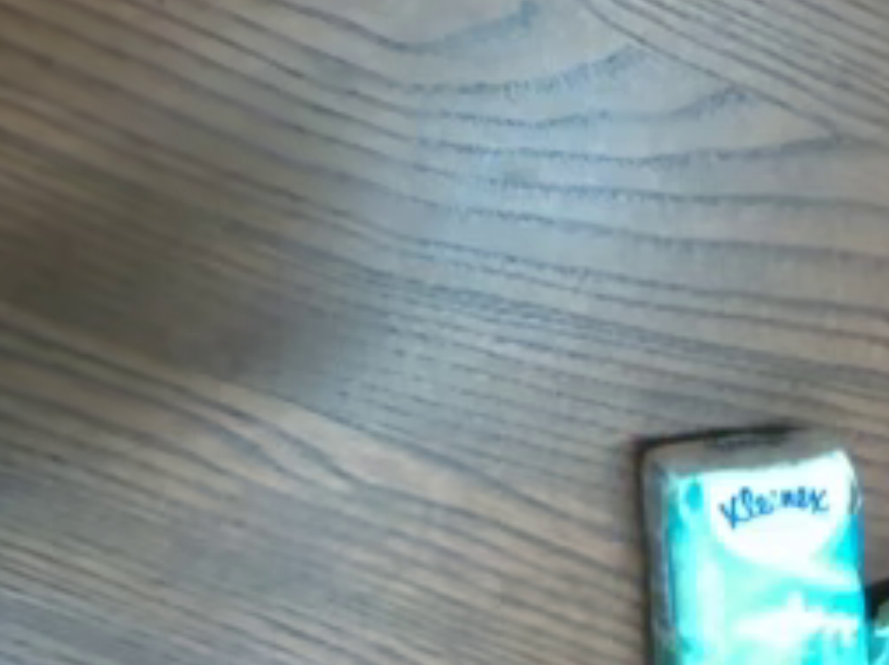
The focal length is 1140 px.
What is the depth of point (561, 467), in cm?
30.7
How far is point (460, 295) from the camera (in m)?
0.301
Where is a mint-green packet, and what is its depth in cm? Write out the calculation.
Pixel: (750, 495)
Opposite edges: (653, 599), (863, 586)
Apparent span = √((863 − 653)² + (599 − 586)²) = 210 px
Actual span ≈ 5.2 cm
Depth = focal length × actual span ÷ apparent span = 1140 × 5.2 ÷ 210 = 28.2 cm
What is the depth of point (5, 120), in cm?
28.2
